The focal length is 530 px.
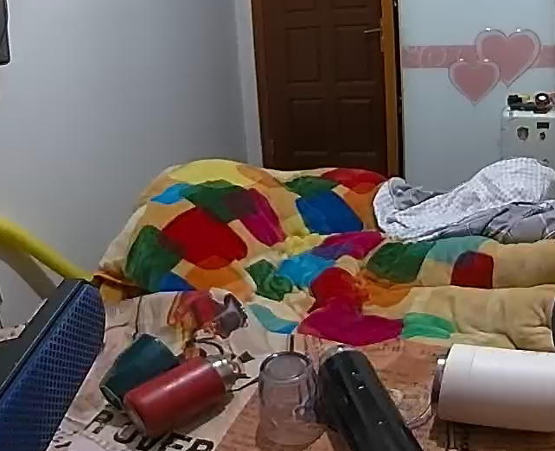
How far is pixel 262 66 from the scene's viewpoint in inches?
122.76

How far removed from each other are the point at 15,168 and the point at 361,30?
6.614 ft

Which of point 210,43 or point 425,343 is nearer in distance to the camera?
point 425,343

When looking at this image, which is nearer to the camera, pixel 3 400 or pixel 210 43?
pixel 3 400

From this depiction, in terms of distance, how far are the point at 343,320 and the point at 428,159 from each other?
162.3 centimetres

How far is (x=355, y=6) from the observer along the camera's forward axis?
9.109 ft

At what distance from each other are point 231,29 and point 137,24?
3.107 feet

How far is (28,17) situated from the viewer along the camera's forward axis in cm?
156.3

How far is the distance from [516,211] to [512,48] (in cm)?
136.2

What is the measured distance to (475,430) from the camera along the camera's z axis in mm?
505

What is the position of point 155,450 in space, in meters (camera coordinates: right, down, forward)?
(-0.136, 0.251, 0.545)

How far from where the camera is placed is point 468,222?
1.05 meters

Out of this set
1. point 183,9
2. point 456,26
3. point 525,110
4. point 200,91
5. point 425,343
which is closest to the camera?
point 425,343

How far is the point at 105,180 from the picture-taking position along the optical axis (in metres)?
2.07

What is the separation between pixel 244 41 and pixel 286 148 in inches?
27.58

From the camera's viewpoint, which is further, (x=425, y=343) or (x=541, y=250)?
(x=541, y=250)

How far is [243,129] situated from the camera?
128.03 inches

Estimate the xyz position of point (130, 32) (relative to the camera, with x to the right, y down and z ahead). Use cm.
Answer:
(-64.4, -80.3, 212.2)

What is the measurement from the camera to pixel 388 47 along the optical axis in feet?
7.23

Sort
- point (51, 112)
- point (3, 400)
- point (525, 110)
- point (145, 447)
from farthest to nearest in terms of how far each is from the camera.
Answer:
1. point (525, 110)
2. point (51, 112)
3. point (145, 447)
4. point (3, 400)

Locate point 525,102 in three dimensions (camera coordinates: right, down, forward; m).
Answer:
(0.969, -0.461, 1.895)

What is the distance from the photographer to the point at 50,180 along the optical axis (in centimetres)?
177.2

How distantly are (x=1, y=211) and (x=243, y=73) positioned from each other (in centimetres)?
196.6
